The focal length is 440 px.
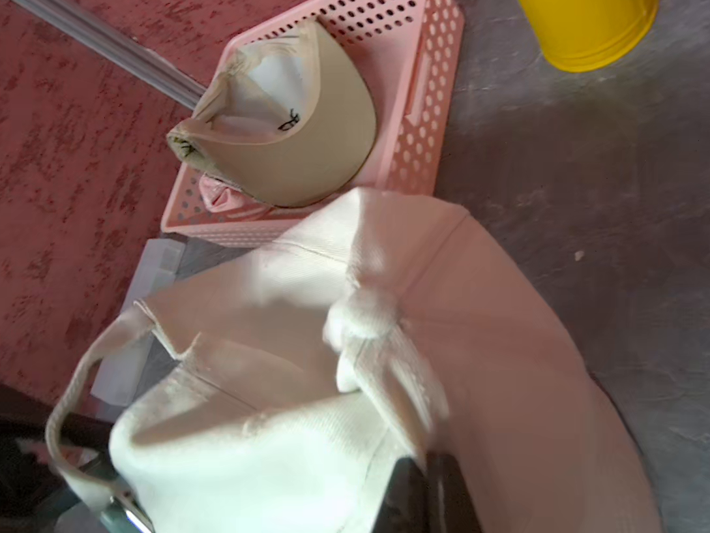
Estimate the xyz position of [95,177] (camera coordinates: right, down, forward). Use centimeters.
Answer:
(-40.6, -13.7, 76.5)

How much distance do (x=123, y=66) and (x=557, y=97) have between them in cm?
72.9

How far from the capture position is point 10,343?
0.701 meters

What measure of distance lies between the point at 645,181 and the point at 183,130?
1.424ft

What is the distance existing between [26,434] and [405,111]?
27.6 cm

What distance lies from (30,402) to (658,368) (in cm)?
30.9

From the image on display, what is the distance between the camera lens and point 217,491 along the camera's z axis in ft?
0.489

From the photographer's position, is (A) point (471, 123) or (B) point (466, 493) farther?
(A) point (471, 123)

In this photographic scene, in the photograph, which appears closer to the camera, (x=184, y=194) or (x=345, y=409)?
(x=345, y=409)

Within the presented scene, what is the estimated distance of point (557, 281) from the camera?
0.964 ft

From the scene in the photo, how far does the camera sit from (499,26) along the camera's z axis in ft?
1.287

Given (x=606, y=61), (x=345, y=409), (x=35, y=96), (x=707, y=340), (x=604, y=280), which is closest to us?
(x=345, y=409)

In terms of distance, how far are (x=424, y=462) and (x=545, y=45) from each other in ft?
1.109

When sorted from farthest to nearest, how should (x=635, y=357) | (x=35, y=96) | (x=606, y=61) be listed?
(x=35, y=96) > (x=606, y=61) > (x=635, y=357)

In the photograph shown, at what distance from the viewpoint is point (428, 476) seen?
0.089 metres

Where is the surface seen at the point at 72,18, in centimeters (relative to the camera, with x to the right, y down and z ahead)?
(-42.3, -35.4, 71.4)

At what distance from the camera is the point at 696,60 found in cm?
26.2

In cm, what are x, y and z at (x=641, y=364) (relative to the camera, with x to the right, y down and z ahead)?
(17.3, 5.5, 24.6)

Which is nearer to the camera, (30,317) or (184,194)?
(184,194)

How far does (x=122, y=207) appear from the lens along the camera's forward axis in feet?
2.599

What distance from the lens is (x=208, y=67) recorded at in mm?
788

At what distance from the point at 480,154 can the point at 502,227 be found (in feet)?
0.235

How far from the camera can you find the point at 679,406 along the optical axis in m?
0.228
